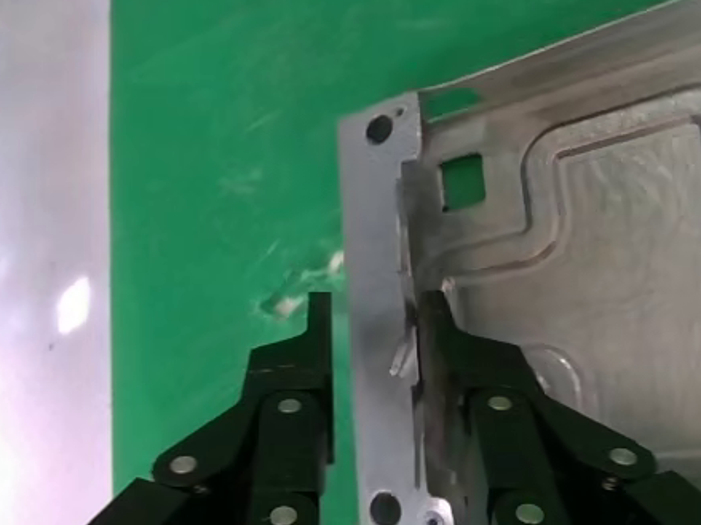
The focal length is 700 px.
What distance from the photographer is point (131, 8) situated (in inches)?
11.81

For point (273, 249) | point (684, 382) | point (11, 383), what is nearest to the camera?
point (684, 382)

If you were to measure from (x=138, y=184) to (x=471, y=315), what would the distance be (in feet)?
0.51

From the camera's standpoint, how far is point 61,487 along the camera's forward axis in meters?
0.45

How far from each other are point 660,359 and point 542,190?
5.0 centimetres

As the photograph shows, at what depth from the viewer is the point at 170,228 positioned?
10.20 inches

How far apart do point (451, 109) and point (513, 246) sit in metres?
0.04

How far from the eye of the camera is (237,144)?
0.25 metres

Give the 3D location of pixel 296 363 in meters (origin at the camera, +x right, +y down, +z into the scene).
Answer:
(-0.011, 0.020, 0.138)

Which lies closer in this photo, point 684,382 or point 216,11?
point 684,382

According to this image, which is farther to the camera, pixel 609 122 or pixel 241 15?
pixel 241 15

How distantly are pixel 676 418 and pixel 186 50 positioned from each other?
0.22 metres

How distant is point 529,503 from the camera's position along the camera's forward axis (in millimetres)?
96

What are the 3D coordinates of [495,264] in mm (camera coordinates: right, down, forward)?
(37, 1, 179)

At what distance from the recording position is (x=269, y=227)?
0.761ft

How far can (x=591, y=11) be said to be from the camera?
18.4 cm

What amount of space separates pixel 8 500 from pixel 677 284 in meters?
0.48

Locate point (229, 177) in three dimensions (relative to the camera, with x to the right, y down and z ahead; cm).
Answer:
(-4.3, -3.0, 24.6)

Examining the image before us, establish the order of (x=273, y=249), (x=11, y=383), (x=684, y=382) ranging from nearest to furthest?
(x=684, y=382)
(x=273, y=249)
(x=11, y=383)

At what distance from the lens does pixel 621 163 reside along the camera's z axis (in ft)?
0.55

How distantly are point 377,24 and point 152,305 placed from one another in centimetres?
12.7

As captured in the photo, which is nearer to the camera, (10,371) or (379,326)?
(379,326)

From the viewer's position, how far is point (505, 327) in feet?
0.58
